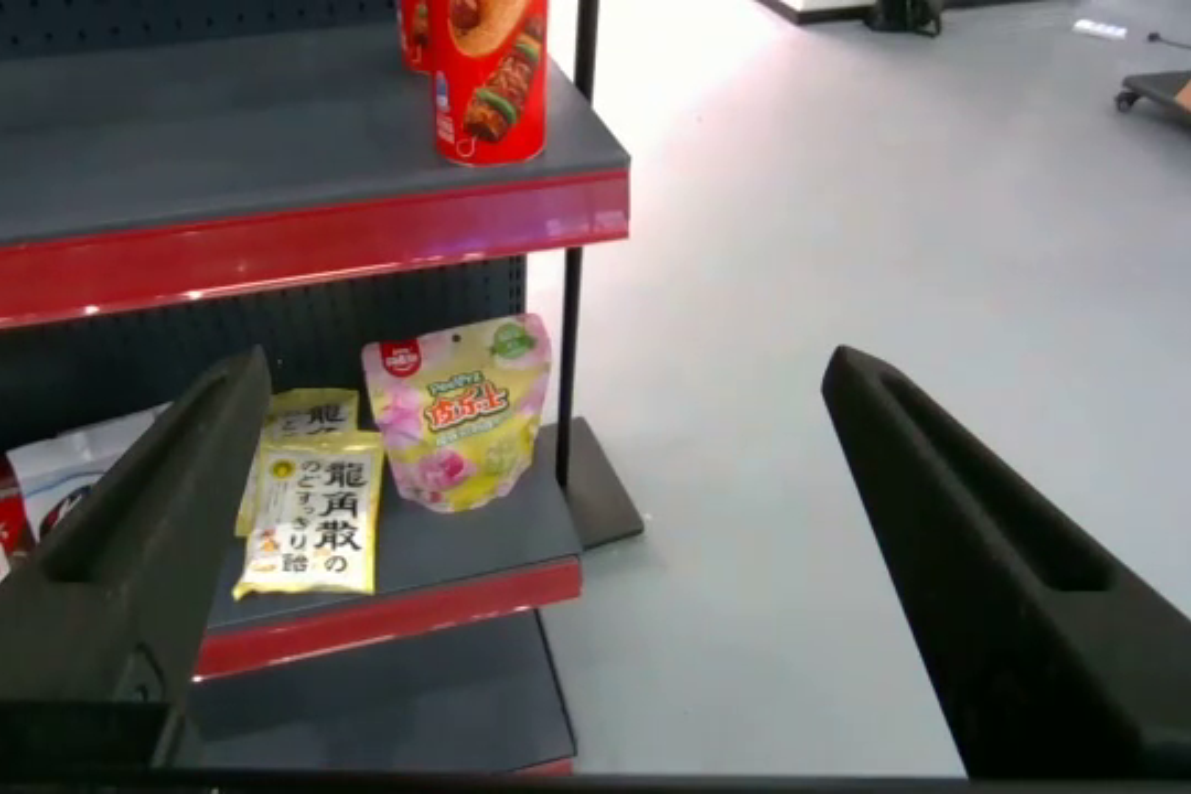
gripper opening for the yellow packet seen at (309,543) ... 4.7 inches
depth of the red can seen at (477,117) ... 15.5 inches
